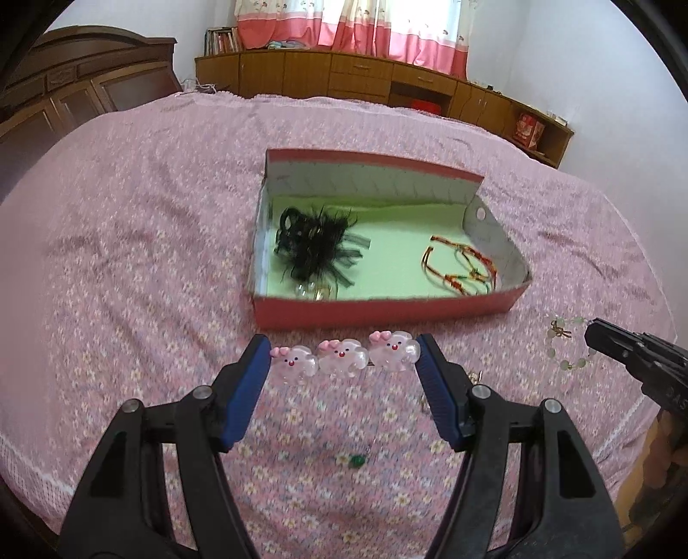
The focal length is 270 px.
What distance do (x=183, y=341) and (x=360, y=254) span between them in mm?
193

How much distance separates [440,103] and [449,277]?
97.03 inches

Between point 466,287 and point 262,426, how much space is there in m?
0.244

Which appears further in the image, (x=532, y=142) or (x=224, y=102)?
(x=532, y=142)

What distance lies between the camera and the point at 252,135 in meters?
0.470

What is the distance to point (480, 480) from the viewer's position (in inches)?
1.52

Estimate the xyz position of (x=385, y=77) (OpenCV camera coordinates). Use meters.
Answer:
(0.386, -1.649, 1.734)

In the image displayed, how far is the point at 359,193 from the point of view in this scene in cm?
30.8

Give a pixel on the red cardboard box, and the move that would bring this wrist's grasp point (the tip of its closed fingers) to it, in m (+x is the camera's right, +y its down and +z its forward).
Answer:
(387,308), offset (0.036, -0.010, 0.067)

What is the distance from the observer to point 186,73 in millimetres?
1347

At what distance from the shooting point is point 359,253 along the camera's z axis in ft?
0.919

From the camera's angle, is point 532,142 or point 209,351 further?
point 532,142

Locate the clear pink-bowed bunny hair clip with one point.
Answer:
[344,357]

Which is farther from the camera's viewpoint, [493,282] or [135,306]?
[493,282]

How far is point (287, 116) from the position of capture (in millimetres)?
539

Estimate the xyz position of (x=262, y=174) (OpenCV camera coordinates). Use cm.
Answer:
(-11.9, -15.3, 37.3)

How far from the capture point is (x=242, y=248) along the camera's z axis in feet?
0.843

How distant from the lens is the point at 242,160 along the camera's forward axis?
0.397m

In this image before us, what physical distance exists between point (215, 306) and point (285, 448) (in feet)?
0.435
